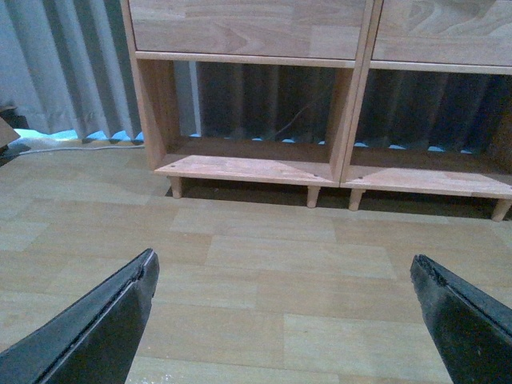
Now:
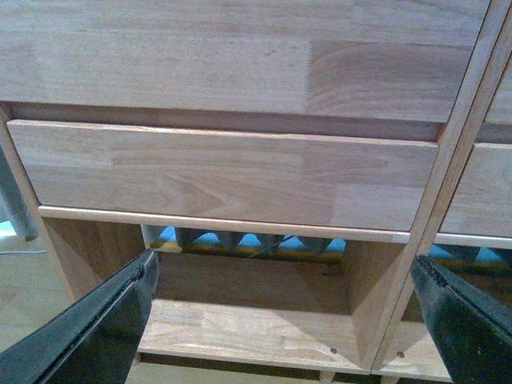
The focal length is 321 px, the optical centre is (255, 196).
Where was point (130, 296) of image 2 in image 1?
on the gripper
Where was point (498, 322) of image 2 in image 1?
on the gripper
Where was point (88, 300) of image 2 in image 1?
on the gripper
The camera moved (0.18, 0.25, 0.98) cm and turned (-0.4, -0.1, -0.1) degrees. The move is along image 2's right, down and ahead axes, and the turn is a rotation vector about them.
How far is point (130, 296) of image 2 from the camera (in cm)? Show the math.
Same point in image 1: it moves with the camera, so can't triangulate
Estimated depth ≈ 8.1 cm
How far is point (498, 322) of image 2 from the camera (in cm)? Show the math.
Same point in image 1: it moves with the camera, so can't triangulate
Estimated depth ≈ 7.1 cm
